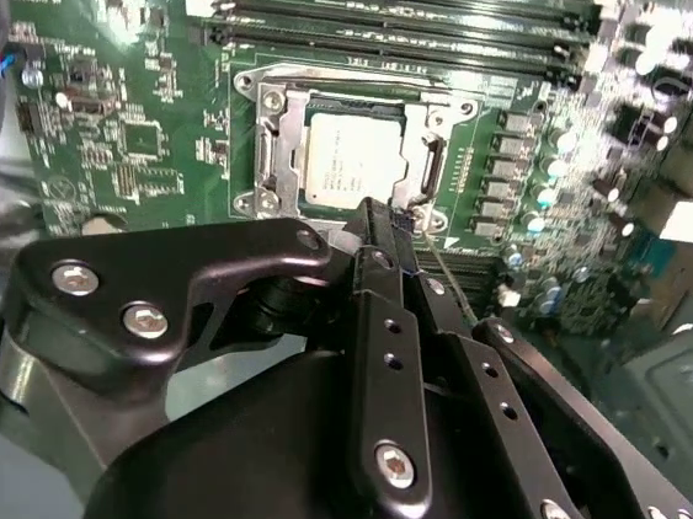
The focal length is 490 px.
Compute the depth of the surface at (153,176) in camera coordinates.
22 centimeters.
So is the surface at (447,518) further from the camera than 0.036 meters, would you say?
Yep.
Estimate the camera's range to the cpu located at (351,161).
21 centimeters.
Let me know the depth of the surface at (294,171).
22 centimeters.
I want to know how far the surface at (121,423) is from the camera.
7 centimeters.
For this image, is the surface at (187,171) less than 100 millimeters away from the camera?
Nope.
